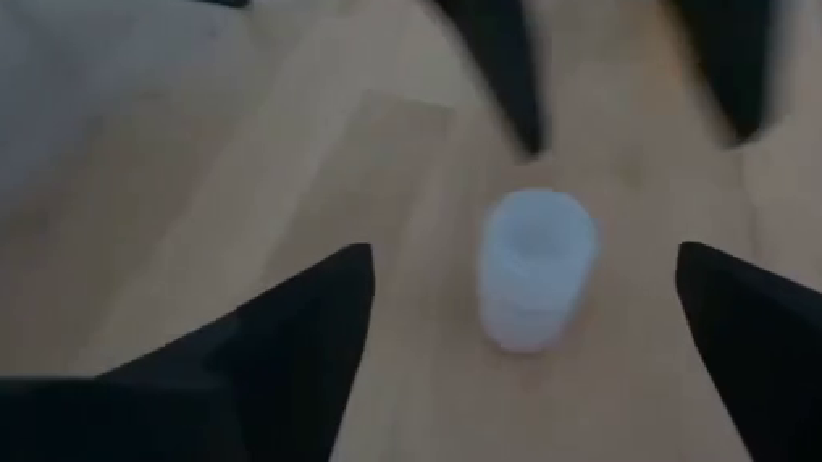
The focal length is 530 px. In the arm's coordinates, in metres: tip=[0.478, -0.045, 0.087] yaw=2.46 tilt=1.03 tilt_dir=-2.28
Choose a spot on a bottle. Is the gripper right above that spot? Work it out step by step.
Bottle: at (535, 270)
Where the gripper would land: (498, 398)
Gap right in the image ≈ 0.008 m
Gap up in the image ≈ 0.019 m
Image right, in the arm's axes = (cos(yaw), sin(yaw)) = (cos(2.46), sin(2.46)) = (-0.777, 0.630)
Image up, in the arm's axes = (-sin(yaw), cos(yaw)) = (-0.630, -0.777)
Move = gap right * image right + gap up * image up = 0.008 * (-0.777, 0.630) + 0.019 * (-0.630, -0.777) = (-0.018, -0.010) m
Goal = tip + move = (0.478, -0.045) + (-0.018, -0.010) = (0.460, -0.055) m
Distance to move = sqrt((-0.018)^2 + (-0.010)^2) = 0.021 m
Lined up (within 0.02 m)? 0.021 >= 0.02, so no
